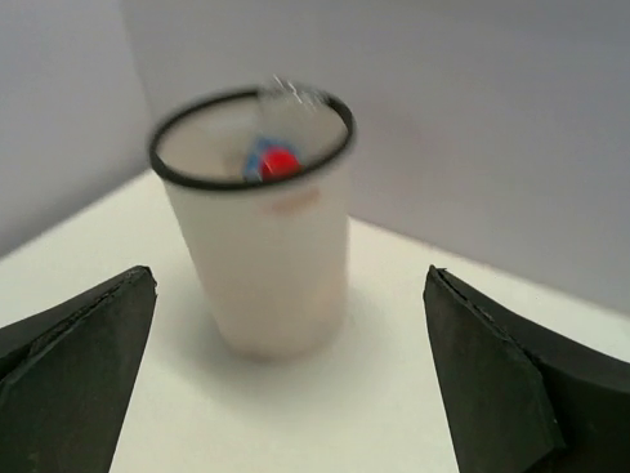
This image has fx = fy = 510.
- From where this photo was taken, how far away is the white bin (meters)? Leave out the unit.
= 0.451
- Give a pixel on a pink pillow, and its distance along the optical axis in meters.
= not in view
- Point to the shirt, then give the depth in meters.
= shirt not visible
